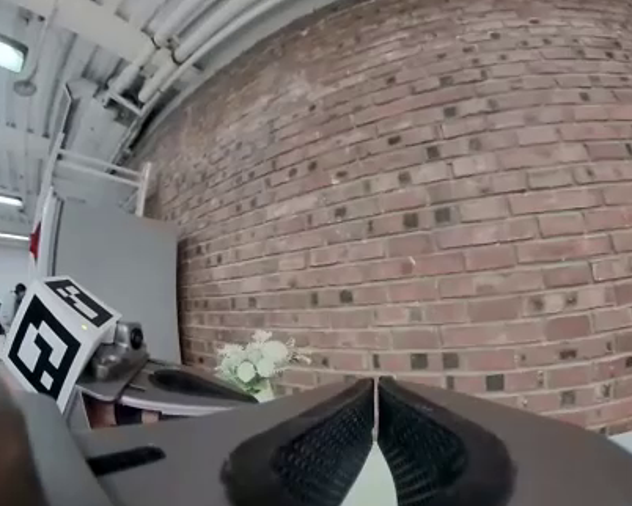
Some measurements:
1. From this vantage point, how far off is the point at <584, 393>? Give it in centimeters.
25.9
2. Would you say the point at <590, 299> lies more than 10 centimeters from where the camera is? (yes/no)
Yes
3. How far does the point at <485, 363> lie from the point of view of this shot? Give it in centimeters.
40.9
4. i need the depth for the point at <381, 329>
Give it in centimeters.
56.1
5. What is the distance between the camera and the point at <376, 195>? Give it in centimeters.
61.1
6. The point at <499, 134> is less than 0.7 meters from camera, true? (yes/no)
Yes
